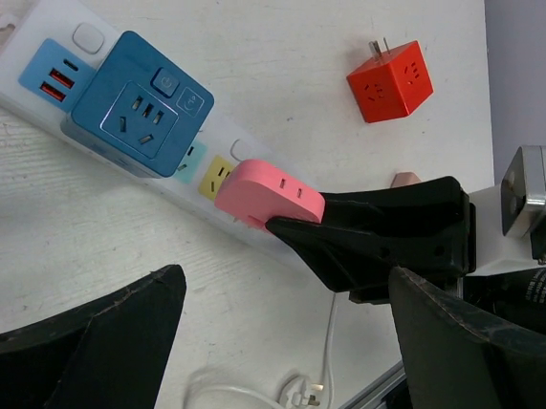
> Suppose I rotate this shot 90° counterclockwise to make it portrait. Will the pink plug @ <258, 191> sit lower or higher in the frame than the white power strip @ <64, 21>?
higher
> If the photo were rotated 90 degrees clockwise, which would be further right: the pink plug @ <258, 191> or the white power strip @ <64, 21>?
the white power strip
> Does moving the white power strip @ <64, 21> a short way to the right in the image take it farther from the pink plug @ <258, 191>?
no
